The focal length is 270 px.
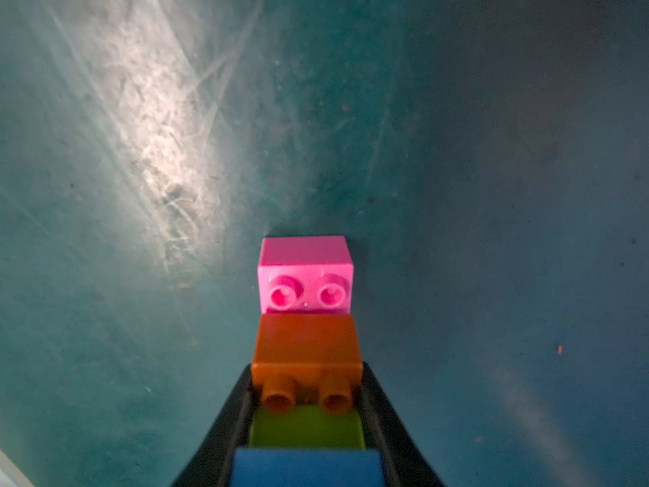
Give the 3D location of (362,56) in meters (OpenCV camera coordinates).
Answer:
(0.011, -0.052, 0.081)

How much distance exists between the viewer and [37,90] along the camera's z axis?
0.072m

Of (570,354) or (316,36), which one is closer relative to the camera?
(316,36)

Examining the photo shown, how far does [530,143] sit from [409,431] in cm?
15.8

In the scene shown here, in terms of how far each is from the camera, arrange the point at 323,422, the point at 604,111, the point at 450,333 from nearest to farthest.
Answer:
the point at 323,422 < the point at 604,111 < the point at 450,333

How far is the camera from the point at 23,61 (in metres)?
0.069

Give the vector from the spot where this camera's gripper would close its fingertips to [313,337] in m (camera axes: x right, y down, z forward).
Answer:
(0.001, -0.022, -0.012)

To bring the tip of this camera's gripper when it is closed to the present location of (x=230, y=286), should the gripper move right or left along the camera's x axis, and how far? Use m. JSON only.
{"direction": "left", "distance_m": 0.035}

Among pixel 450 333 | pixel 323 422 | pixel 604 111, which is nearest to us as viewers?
pixel 323 422

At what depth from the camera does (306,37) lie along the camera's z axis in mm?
77

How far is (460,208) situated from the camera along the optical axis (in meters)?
0.109

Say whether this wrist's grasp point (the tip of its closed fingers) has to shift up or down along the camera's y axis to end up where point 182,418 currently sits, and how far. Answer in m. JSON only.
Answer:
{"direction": "down", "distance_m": 0.042}

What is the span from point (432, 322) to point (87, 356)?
0.163 meters

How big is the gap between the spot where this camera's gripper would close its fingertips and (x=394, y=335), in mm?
55

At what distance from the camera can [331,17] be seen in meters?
0.076

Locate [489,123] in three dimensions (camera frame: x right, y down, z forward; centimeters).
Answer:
(5.4, -3.7, 9.6)

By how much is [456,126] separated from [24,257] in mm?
164

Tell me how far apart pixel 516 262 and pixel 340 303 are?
0.273 feet

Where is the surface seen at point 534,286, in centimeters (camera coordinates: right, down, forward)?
(9.3, 1.8, 13.2)

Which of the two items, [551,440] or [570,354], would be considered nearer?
[570,354]

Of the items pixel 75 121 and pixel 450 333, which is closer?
pixel 75 121

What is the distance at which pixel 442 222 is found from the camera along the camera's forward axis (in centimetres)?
11.1

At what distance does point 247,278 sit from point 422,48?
95mm

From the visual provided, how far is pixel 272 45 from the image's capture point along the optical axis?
0.076 meters

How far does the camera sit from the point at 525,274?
0.422 ft

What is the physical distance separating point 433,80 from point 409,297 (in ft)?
0.260

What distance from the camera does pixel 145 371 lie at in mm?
127
